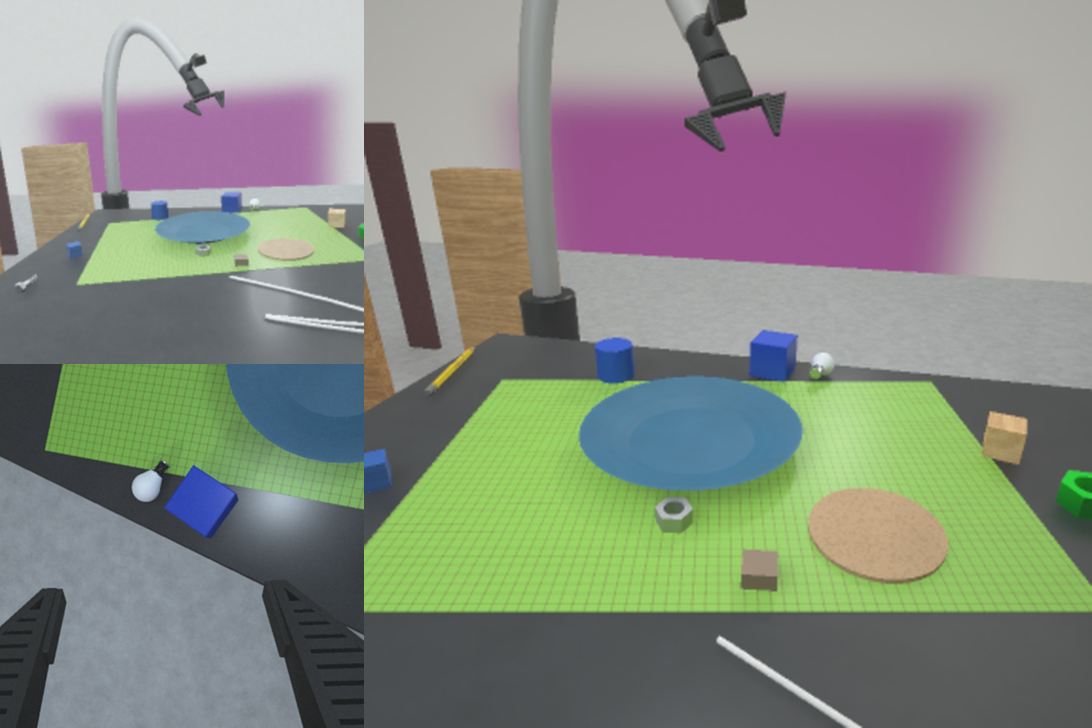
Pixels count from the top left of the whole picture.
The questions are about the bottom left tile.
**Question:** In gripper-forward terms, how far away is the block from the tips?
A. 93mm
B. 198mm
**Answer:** B

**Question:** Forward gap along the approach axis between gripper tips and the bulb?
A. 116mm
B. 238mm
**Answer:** B

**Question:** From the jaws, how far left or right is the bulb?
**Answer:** 5mm to the left

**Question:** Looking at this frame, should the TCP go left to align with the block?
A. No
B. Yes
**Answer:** A

